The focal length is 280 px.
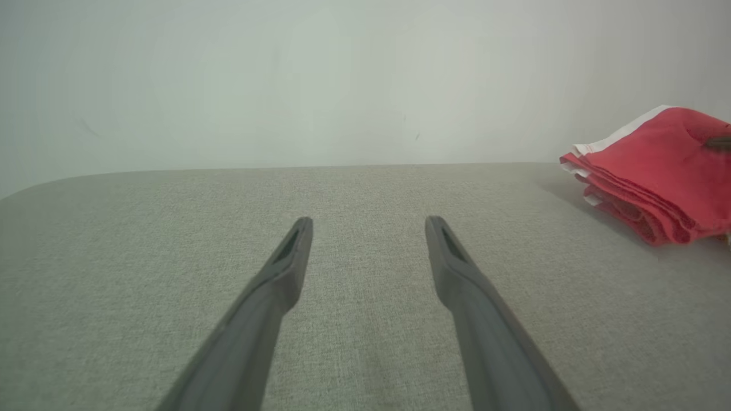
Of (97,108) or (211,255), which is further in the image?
(97,108)

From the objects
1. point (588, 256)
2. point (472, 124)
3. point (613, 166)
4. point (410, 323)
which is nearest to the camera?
point (410, 323)

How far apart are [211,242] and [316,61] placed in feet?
1.23

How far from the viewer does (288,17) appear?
1.403 ft

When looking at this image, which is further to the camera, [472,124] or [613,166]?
[472,124]

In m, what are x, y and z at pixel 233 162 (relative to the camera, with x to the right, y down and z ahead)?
(-0.252, -0.106, 0.524)

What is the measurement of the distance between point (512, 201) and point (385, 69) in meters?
0.33

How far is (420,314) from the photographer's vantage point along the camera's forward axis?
189 millimetres

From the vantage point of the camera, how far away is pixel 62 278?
0.20 metres

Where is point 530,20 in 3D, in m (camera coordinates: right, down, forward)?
(0.309, -0.369, 0.498)

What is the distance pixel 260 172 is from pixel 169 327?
24.1cm

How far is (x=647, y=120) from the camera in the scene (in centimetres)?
31.5

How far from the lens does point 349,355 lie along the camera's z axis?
0.540 feet

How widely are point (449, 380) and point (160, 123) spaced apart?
56.9 centimetres

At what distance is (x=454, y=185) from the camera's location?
35.7 cm

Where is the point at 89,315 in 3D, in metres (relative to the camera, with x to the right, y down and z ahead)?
(-0.182, 0.065, 0.173)

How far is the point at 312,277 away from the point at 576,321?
0.20m

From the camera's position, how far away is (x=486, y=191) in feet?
1.14

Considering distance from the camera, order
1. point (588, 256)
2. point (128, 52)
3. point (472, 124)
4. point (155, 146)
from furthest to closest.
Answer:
point (472, 124) → point (155, 146) → point (128, 52) → point (588, 256)

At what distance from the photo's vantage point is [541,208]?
12.44 inches

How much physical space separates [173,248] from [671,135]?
51.5 centimetres

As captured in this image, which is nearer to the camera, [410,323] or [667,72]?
[410,323]

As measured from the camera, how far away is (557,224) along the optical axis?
0.955ft
